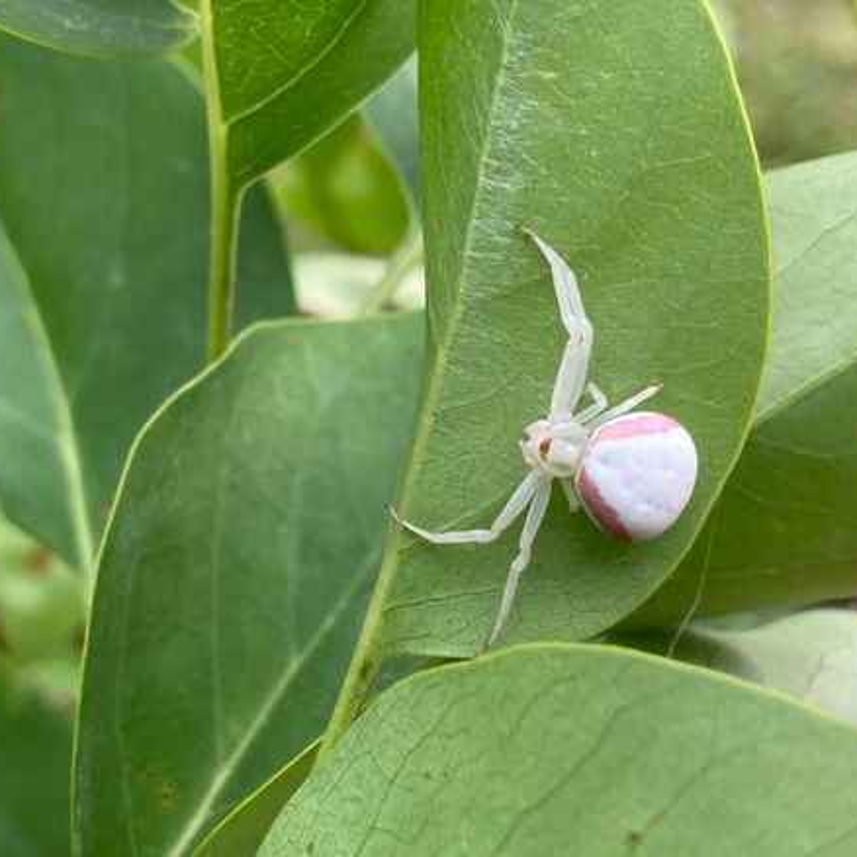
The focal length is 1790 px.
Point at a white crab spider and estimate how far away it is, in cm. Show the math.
Pixel: (587, 454)
Opposite edges: (490, 646), (568, 267)
Apparent size = √((568 − 490)² + (646 − 267)²) = 387 px
True size ≈ 2.5 cm
Distance from the camera = focal length × true size ÷ apparent size = 1790 × 2.5 ÷ 387 = 11.6 cm
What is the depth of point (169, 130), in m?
0.146
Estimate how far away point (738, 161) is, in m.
0.102
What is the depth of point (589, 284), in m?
0.108
